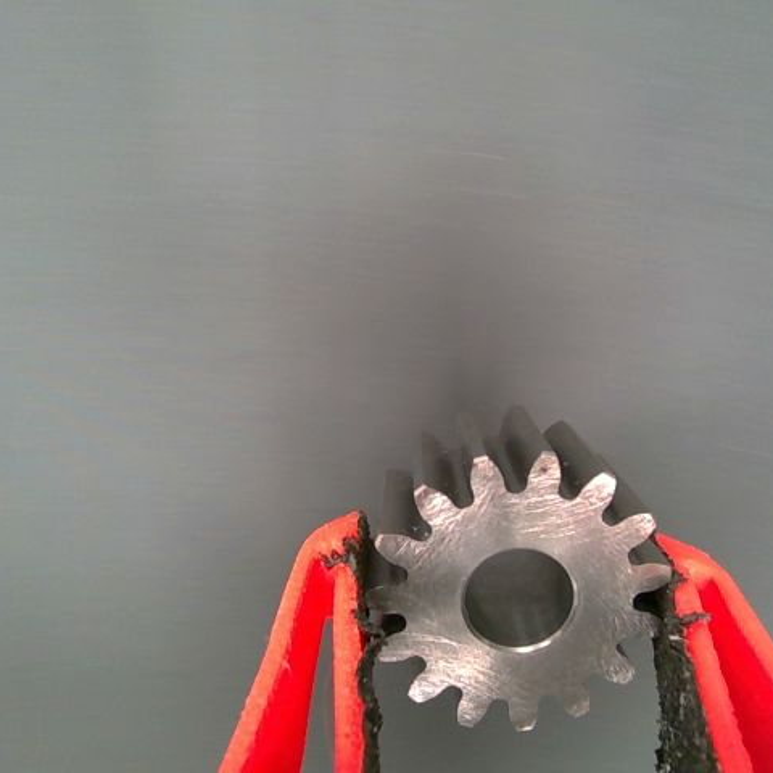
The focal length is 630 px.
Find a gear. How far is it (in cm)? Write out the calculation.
Location: (519, 588)
Opposite edges: (418, 656), (616, 481)
Size in the image = √((616 - 418)² + (656 - 481)²) = 264 px
Physical size ≈ 3.6 cm
Depth = focal length × physical size / size in the image = 630 × 3.6 / 264 = 8.6 cm
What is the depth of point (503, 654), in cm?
8.6
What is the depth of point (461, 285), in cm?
15.3
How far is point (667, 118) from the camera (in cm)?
14.8
